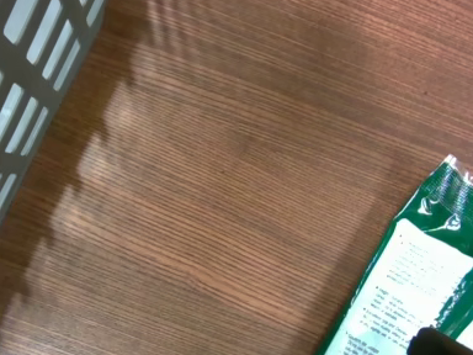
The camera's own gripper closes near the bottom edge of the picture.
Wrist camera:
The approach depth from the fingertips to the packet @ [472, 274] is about 133 millimetres.
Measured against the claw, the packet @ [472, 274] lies right.
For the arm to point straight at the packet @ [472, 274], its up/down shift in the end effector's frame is 70 millimetres down.
